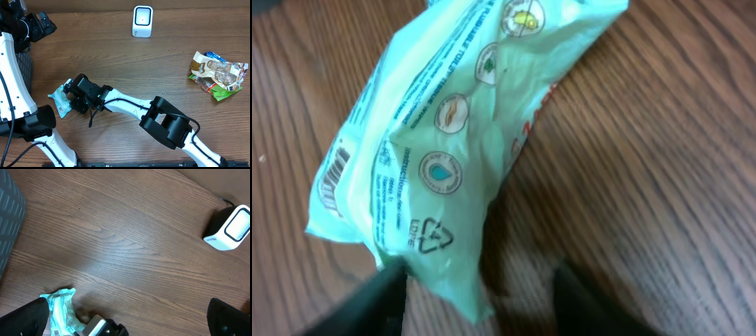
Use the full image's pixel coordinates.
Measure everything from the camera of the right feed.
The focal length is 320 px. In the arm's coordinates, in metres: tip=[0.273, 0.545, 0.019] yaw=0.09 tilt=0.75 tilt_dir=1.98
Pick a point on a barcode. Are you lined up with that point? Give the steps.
Barcode: pixel (334, 180)
Where the gripper would land if lowered straight down: (477, 274)
Error right in the image ≈ -0.039 m
Error up in the image ≈ 0.027 m
Image right, in the arm's axes = (cos(yaw), sin(yaw)) = (cos(0.09), sin(0.09)) = (0.996, 0.090)
Image up, in the arm's axes = (-sin(yaw), cos(yaw)) = (-0.090, 0.996)
Move = error right × image right + error up × image up = -0.039 × (0.996, 0.090) + 0.027 × (-0.090, 0.996) = (-0.041, 0.023) m
Target = tip + move = (0.273, 0.545) + (-0.041, 0.023) = (0.232, 0.568) m
Distance to move = √((-0.041)² + 0.023²) = 0.047 m
Lined up (within 0.02 m)? 0.047 ≥ 0.02, so no
